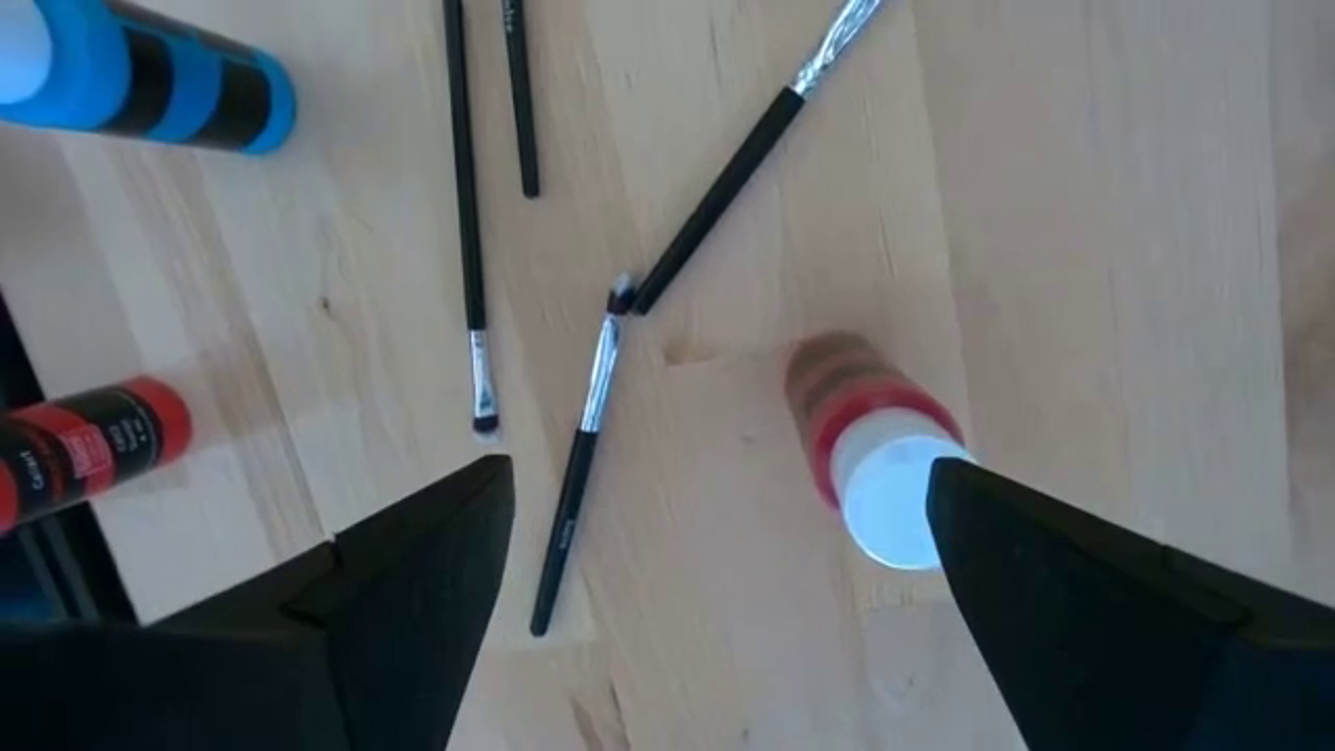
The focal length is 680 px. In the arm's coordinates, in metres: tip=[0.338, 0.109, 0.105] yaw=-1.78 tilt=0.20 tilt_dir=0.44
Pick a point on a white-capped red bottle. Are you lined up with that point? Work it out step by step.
White-capped red bottle: at (889, 468)
Where the gripper would land: (740, 356)
Error right in the picture ≈ 0.029 m
Error up in the picture ≈ -0.002 m
Picture right, in the arm's axes = (cos(yaw), sin(yaw)) = (cos(-1.78), sin(-1.78)) = (-0.208, -0.978)
Picture up, in the arm's axes = (-sin(yaw), cos(yaw)) = (0.978, -0.208)
Move = error right * picture right + error up * picture up = 0.029 * (-0.208, -0.978) + (-0.002) * (0.978, -0.208) = (-0.008, -0.028) m
New position = tip + move = (0.338, 0.109) + (-0.008, -0.028) = (0.330, 0.081) m
Length of the move = sqrt((-0.008)^2 + (-0.028)^2) = 0.029 m
Lined up (within 0.02 m)? 0.029 >= 0.02, so no
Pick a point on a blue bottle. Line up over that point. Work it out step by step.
Blue bottle: at (124, 74)
Where the gripper would land: (740, 356)
Error right in the picture ≈ -0.144 m
Error up in the picture ≈ 0.077 m
Picture right, in the arm's axes = (cos(yaw), sin(yaw)) = (cos(-1.78), sin(-1.78)) = (-0.208, -0.978)
Picture up, in the arm's axes = (-sin(yaw), cos(yaw)) = (0.978, -0.208)
Move = error right * picture right + error up * picture up = -0.144 * (-0.208, -0.978) + 0.077 * (0.978, -0.208) = (0.105, 0.125) m
New position = tip + move = (0.338, 0.109) + (0.105, 0.125) = (0.443, 0.234) m
Length of the move = sqrt(0.105^2 + 0.125^2) = 0.163 m
Lined up to begin with (within 0.02 m)? 0.163 >= 0.02, so no
